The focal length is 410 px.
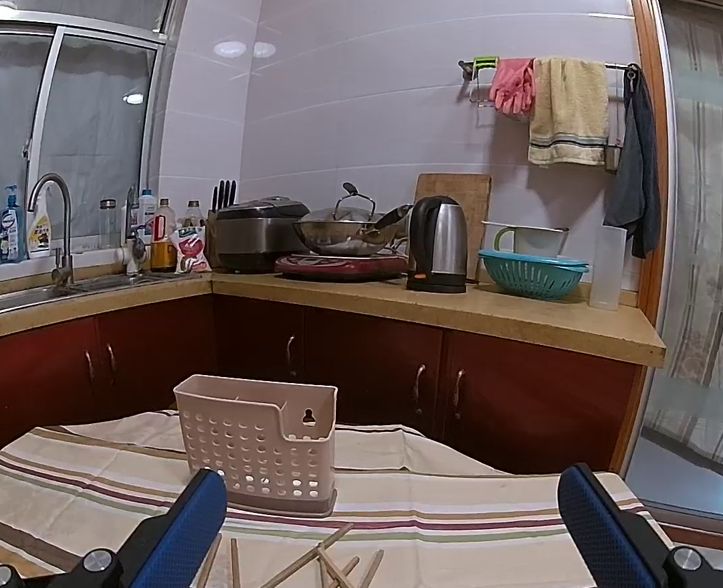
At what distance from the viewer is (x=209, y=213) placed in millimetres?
1510

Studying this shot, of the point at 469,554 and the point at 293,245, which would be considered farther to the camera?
the point at 293,245

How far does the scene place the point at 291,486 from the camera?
42.7 centimetres

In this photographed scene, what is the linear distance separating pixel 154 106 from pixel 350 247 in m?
1.24

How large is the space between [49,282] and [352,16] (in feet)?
5.18

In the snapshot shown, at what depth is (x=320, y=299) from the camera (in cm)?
93.8

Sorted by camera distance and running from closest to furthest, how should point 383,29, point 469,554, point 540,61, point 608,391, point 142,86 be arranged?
point 469,554 < point 608,391 < point 540,61 < point 383,29 < point 142,86

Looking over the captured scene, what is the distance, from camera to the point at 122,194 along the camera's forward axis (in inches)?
61.20

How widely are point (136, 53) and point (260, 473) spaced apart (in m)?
1.98

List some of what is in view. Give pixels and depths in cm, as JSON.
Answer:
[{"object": "holder", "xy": [262, 449], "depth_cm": 42.2}, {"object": "table", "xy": [489, 576], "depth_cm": 32.7}]

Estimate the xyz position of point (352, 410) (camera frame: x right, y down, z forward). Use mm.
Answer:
(-23, 268, 921)

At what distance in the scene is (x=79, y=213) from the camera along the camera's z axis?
1401 millimetres

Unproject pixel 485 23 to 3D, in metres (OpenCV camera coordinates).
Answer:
(0.414, -1.000, 1.203)

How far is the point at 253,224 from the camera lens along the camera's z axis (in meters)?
1.26

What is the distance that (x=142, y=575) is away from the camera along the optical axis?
60mm

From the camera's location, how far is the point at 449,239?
0.95 m

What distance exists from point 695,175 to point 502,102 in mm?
754

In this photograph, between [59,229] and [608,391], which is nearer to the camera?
[608,391]
